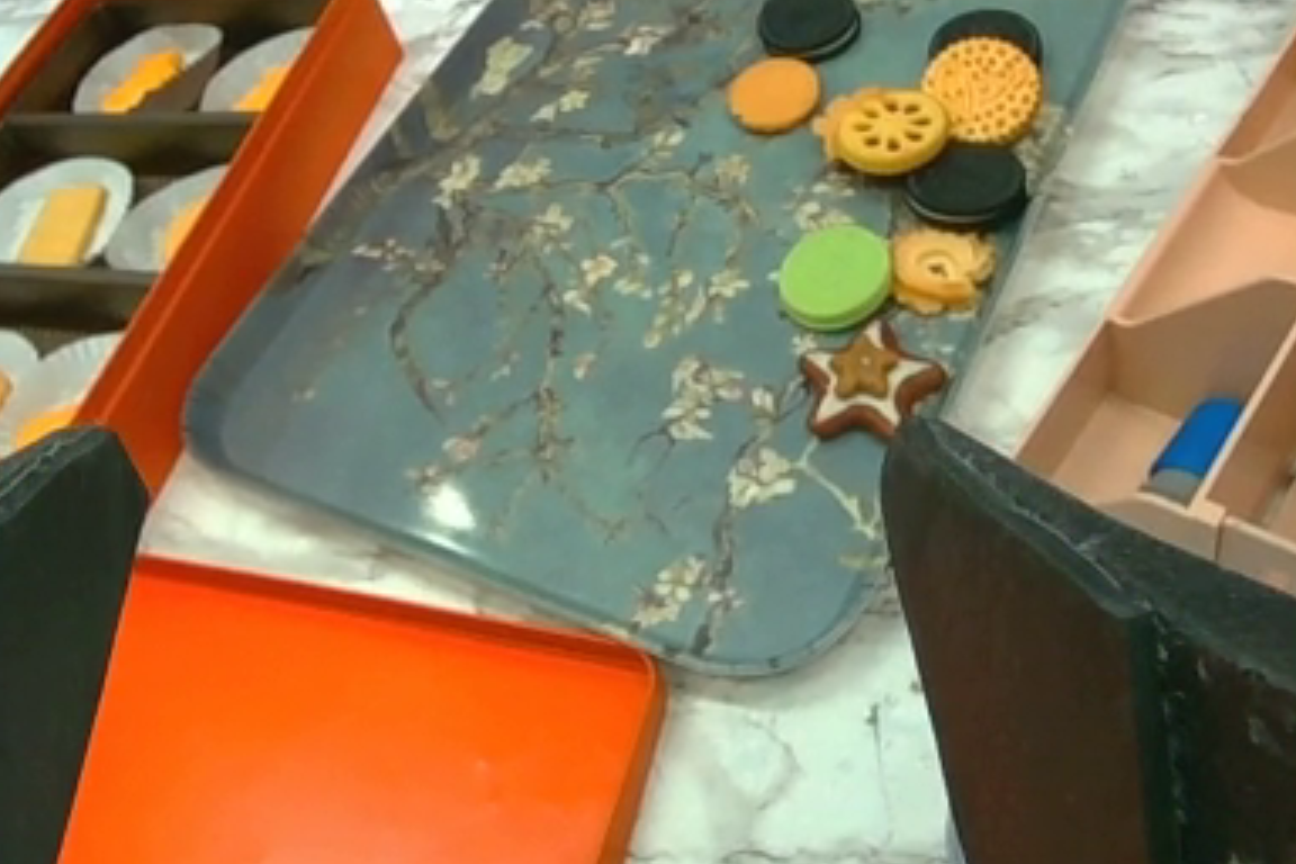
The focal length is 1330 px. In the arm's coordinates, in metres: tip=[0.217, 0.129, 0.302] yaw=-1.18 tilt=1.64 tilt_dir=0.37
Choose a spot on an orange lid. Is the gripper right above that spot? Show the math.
Orange lid: at (352, 811)
Spot straight below the gripper: below the picture
Gap right in the picture ≈ -0.152 m
Gap up in the picture ≈ 0.092 m
Picture right, in the arm's axes = (cos(yaw), sin(yaw)) = (cos(-1.18), sin(-1.18)) = (0.381, -0.925)
Picture up, in the arm's axes = (-sin(yaw), cos(yaw)) = (0.925, 0.381)
Move = gap right × picture right + gap up × picture up = -0.152 × (0.381, -0.925) + 0.092 × (0.925, 0.381) = (0.027, 0.176) m
Goal = tip + move = (0.217, 0.129) + (0.027, 0.176) = (0.244, 0.305) m
Length of the move = √(0.027² + 0.176²) = 0.178 m
Lined up (within 0.02 m)? 0.178 ≥ 0.02, so no
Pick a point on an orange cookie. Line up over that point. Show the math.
Orange cookie: at (990, 86)
Spot straight below the gripper: below the picture
Gap right in the picture ≈ 0.117 m
Gap up in the picture ≈ 0.341 m
Picture right, in the arm's axes = (cos(yaw), sin(yaw)) = (cos(-1.18), sin(-1.18)) = (0.381, -0.925)
Picture up, in the arm's axes = (-sin(yaw), cos(yaw)) = (0.925, 0.381)
Move = gap right × picture right + gap up × picture up = 0.117 × (0.381, -0.925) + 0.341 × (0.925, 0.381) = (0.360, 0.022) m
Goal = tip + move = (0.217, 0.129) + (0.360, 0.022) = (0.577, 0.151) m
Length of the move = √(0.360² + 0.022²) = 0.361 m
Lined up before moving (within 0.02 m)? 0.361 ≥ 0.02, so no
